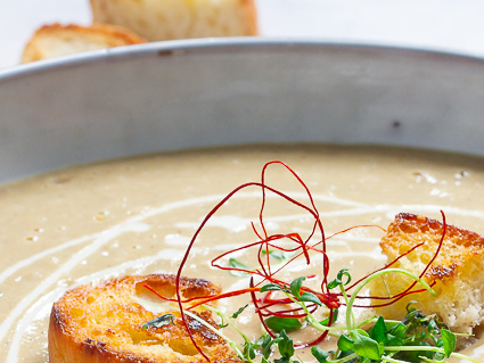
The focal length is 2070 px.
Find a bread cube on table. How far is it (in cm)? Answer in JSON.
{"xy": [75, 40], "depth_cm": 47.1}
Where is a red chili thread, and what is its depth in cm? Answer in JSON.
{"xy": [294, 254], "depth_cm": 37.6}
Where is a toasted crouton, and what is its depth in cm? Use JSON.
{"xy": [141, 351], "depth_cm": 32.6}
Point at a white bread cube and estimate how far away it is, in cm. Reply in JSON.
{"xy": [445, 275], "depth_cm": 34.4}
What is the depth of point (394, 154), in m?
0.424
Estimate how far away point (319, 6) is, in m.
0.549
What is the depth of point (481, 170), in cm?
41.8
